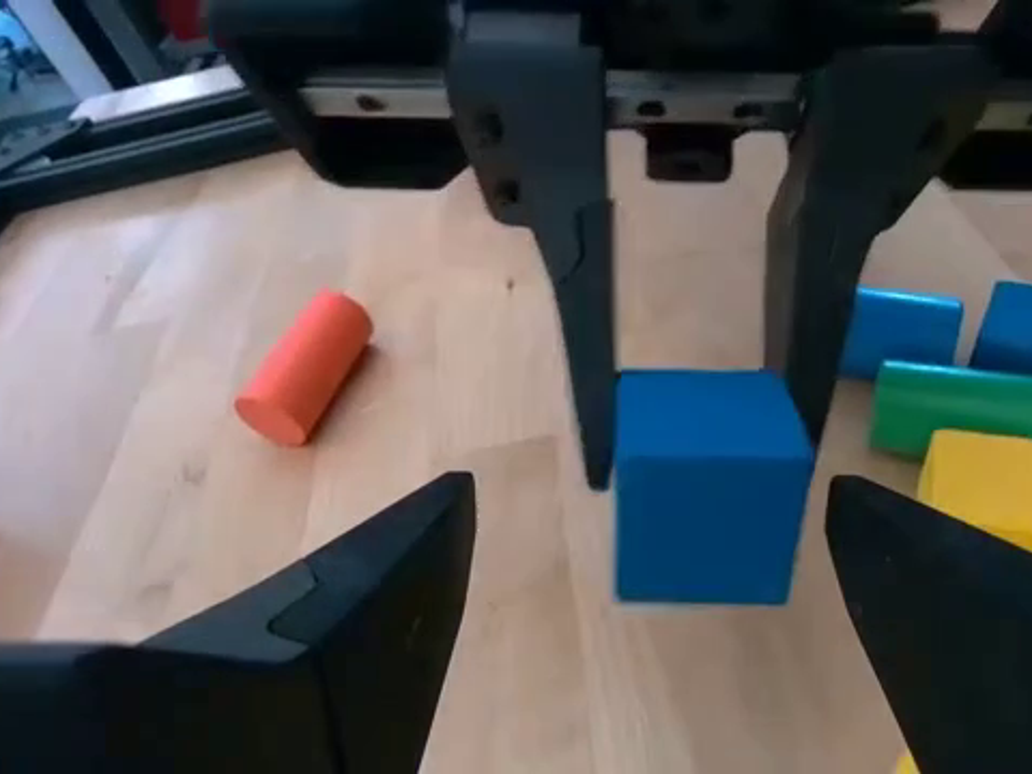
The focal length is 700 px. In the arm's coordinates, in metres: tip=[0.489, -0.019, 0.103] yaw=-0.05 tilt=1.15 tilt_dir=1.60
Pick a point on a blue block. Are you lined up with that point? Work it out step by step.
Blue block: pixel (712, 448)
Spot straight below the gripper: (656, 515)
Gap right in the image ≈ 0.010 m
Gap up in the image ≈ 0.003 m
Image right, in the arm's axes = (cos(yaw), sin(yaw)) = (cos(-0.05), sin(-0.05)) = (0.999, -0.050)
Image up, in the arm's axes = (-sin(yaw), cos(yaw)) = (0.050, 0.999)
Move = gap right × image right + gap up × image up = 0.010 × (0.999, -0.050) + 0.003 × (0.050, 0.999) = (0.010, 0.002) m
New position = tip + move = (0.489, -0.019) + (0.010, 0.002) = (0.499, -0.017) m
Length of the move = √(0.010² + 0.002²) = 0.010 m
Lined up (within 0.02 m)? 0.010 < 0.02, so yes
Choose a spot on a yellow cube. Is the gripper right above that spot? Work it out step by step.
Yellow cube: pixel (990, 484)
Spot straight below the gripper: (656, 515)
Gap right in the image ≈ 0.083 m
Gap up in the image ≈ 0.048 m
Image right, in the arm's axes = (cos(yaw), sin(yaw)) = (cos(-0.05), sin(-0.05)) = (0.999, -0.050)
Image up, in the arm's axes = (-sin(yaw), cos(yaw)) = (0.050, 0.999)
Move = gap right × image right + gap up × image up = 0.083 × (0.999, -0.050) + 0.048 × (0.050, 0.999) = (0.085, 0.044) m
New position = tip + move = (0.489, -0.019) + (0.085, 0.044) = (0.574, 0.025) m
Length of the move = √(0.085² + 0.044²) = 0.096 m
Lined up (within 0.02 m)? 0.096 ≥ 0.02, so no
